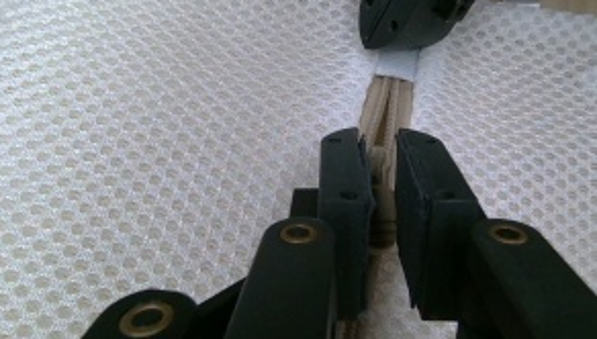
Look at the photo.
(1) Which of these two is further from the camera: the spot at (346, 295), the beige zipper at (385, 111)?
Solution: I'd go with the beige zipper at (385, 111).
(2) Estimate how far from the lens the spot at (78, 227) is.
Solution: That's 4.4 inches.
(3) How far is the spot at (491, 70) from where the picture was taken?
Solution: Approximately 5.1 inches.
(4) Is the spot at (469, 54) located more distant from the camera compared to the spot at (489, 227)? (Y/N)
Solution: Y
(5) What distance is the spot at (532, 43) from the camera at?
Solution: 5.2 inches from the camera.
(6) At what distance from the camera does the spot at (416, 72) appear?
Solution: About 5.1 inches from the camera.
